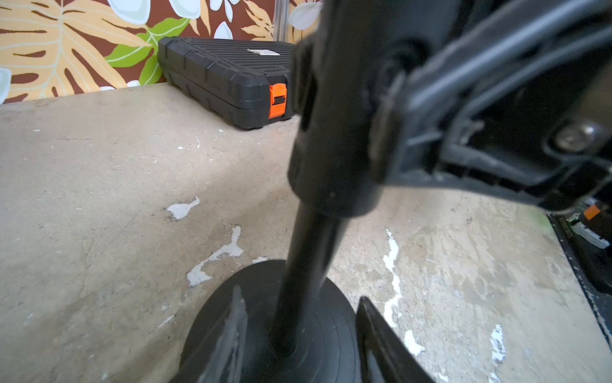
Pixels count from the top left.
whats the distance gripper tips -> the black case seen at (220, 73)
About 333 mm.
